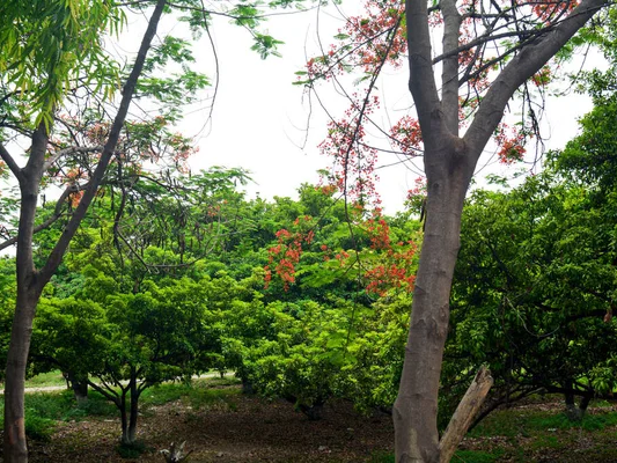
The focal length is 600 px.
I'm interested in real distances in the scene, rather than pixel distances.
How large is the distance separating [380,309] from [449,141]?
938 cm

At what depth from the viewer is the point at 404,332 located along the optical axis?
898cm

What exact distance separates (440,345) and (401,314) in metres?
6.79

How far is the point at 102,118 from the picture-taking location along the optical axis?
921 cm

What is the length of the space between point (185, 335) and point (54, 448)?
3647 millimetres

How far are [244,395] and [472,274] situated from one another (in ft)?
44.3

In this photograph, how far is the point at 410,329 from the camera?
299 cm

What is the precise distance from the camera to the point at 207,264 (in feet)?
68.4

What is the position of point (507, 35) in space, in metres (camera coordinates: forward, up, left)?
(3.29, 1.08, -1.10)

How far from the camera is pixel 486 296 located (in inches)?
311

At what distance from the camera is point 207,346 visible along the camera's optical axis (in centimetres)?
1360

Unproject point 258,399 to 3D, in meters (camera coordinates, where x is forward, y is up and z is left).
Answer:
(19.10, -5.37, 1.59)

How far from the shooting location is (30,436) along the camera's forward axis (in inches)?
518

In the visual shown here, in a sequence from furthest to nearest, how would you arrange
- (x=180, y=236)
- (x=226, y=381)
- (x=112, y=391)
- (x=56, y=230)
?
1. (x=226, y=381)
2. (x=56, y=230)
3. (x=112, y=391)
4. (x=180, y=236)

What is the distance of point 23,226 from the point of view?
7.80 m

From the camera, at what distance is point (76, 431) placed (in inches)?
589

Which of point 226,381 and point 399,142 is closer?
point 399,142

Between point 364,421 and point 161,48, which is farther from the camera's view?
point 364,421

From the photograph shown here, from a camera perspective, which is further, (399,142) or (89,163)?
(89,163)

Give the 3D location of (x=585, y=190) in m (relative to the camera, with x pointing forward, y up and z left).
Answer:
(9.13, 0.63, -4.25)

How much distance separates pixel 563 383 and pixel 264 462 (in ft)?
21.6

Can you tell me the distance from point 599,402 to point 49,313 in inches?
626

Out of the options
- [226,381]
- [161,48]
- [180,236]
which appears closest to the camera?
[180,236]
